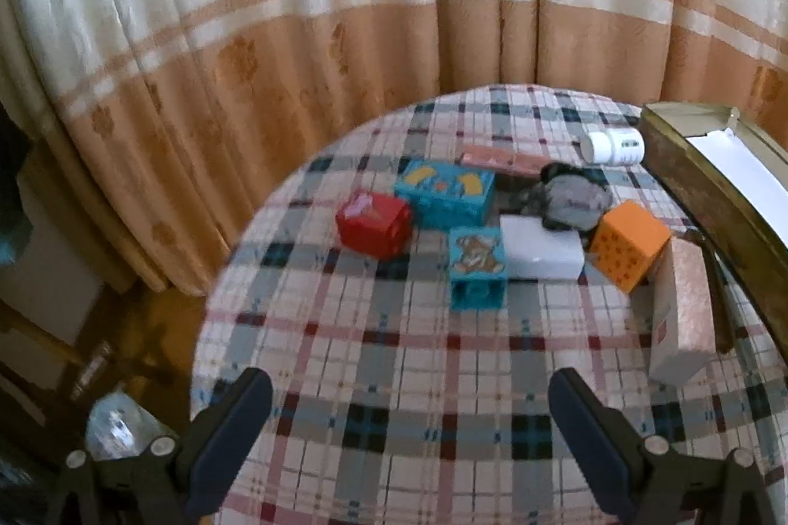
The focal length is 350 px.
Which way should the white bottle seen at 609,144 slide to reach the farther side edge of the photo, right or left? Left
If the photo is rotated 180 degrees, on which side of the red block seen at 375,223 does the white bottle seen at 609,144 appear, right or left? Left
